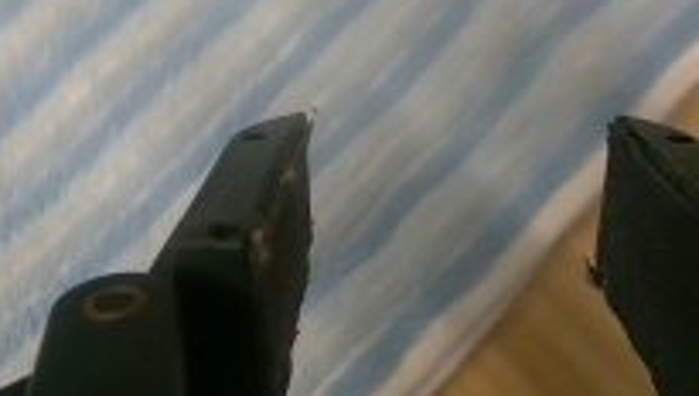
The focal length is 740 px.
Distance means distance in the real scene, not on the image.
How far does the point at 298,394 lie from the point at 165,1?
91 mm

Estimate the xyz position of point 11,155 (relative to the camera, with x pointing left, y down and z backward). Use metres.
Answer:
(0.074, -0.010, -0.166)

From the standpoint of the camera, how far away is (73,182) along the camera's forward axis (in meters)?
0.164

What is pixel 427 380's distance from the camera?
0.154 metres

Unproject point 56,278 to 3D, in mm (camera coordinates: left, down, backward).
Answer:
(62, 17, -162)

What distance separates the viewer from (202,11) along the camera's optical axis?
167 millimetres

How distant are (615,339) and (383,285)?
0.049 m

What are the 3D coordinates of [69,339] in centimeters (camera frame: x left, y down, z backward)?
(2.3, 1.2, -6.5)

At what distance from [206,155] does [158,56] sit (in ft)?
0.084

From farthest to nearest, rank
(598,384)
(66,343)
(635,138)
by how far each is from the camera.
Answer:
(598,384)
(635,138)
(66,343)

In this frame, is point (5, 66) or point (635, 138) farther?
point (5, 66)

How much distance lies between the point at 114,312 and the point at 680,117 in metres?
0.132

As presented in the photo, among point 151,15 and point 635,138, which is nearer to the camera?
point 635,138

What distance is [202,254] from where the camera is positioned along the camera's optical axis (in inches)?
2.84

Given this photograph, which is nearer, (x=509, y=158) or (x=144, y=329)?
(x=144, y=329)

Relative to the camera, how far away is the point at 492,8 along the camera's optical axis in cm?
16.3

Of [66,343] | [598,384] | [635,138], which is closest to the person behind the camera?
[66,343]

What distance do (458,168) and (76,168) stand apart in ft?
0.273

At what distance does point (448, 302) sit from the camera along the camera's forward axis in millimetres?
156

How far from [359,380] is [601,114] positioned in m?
0.077

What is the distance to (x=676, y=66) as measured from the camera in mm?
159

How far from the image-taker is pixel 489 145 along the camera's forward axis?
0.159 m

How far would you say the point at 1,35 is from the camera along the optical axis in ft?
0.557
